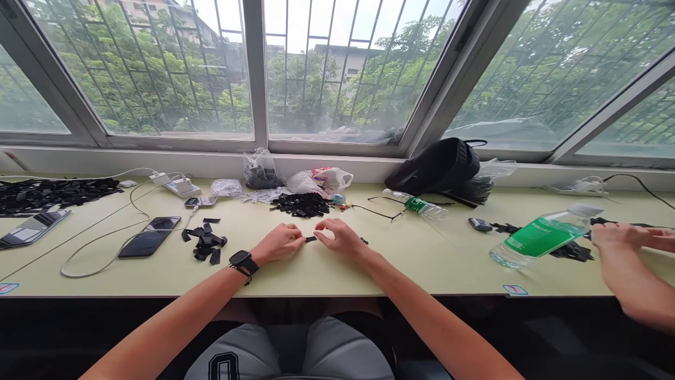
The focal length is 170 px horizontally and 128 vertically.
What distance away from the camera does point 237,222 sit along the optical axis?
0.456m

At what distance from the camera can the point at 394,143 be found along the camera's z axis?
89.2 cm

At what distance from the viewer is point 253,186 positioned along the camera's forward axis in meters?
0.632

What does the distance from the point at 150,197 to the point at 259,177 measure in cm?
40.6

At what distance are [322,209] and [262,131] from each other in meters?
0.478

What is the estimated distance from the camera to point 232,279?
0.911 ft

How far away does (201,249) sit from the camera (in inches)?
13.43

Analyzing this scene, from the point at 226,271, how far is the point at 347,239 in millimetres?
259

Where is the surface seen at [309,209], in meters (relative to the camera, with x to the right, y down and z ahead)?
(-0.096, 0.085, 0.575)

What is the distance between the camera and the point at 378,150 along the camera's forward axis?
0.893 m

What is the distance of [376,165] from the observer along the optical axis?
0.915 m

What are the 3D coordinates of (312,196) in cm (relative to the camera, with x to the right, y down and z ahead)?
(-9.7, 3.2, 64.0)

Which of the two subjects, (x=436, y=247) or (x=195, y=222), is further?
(x=436, y=247)

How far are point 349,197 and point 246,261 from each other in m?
0.494

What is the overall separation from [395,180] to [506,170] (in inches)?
14.44

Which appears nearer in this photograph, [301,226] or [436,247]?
[301,226]

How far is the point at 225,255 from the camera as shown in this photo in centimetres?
35.8

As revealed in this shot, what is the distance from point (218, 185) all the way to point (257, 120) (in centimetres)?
37.2

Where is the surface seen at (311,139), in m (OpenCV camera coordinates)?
(-0.156, -0.393, 0.984)

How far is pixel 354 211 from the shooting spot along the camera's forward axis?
2.076ft
